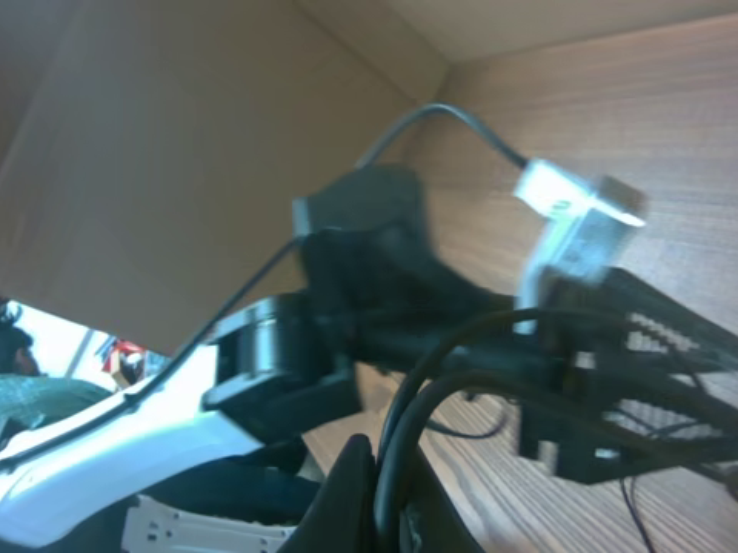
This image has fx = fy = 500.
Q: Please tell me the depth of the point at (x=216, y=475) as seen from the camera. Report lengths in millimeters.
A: 1018 millimeters
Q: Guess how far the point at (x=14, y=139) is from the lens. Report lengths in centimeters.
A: 78.9 centimeters
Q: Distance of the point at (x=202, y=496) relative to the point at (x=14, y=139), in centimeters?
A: 71.0 centimeters
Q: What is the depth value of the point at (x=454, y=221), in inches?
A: 32.0 inches
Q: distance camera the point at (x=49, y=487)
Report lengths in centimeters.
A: 29.9 centimeters
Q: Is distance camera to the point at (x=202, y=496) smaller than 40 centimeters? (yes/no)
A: No
